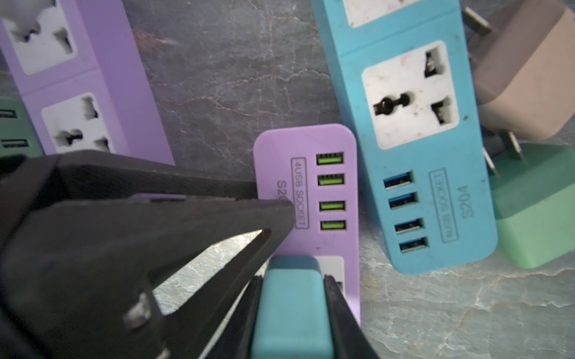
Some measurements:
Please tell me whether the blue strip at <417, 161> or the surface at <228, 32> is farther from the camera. the surface at <228, 32>
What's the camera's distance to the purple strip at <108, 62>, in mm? 103mm
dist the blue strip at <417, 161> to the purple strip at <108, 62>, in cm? 15.8cm
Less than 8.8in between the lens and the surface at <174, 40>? yes
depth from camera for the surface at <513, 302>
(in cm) 12.9cm
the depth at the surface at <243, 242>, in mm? 141mm
